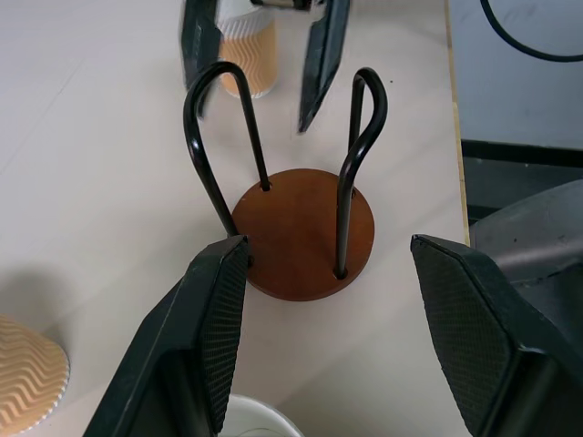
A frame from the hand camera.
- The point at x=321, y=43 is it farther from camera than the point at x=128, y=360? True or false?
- True
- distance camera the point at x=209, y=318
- 6.6 centimeters
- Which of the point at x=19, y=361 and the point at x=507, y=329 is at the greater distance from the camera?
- The point at x=19, y=361
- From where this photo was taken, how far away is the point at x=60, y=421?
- 22.0 centimeters
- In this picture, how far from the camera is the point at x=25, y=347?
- 19.0 centimeters
